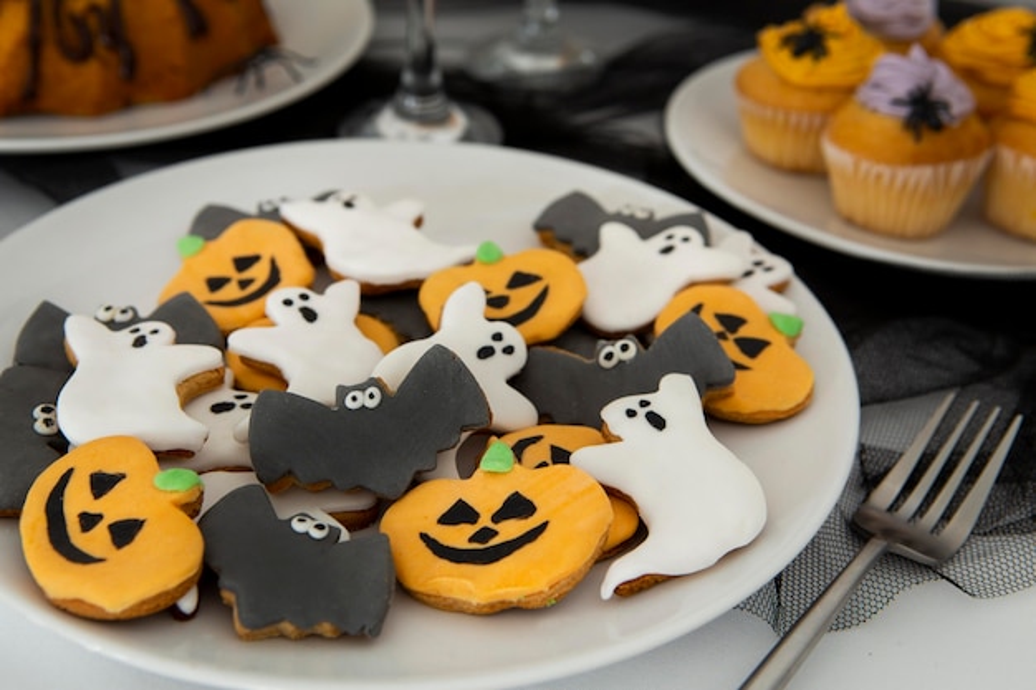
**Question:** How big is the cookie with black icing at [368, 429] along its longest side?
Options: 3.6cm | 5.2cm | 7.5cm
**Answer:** 7.5cm

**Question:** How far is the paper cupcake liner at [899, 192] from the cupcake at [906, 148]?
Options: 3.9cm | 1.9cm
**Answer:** 1.9cm

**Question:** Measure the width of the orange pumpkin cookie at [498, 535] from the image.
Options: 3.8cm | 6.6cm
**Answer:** 6.6cm

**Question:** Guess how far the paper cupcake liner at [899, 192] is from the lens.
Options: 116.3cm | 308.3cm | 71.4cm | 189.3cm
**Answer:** 71.4cm

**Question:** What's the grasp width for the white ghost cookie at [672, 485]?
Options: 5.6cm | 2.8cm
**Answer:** 5.6cm

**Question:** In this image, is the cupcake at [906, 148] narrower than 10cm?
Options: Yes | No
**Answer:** Yes

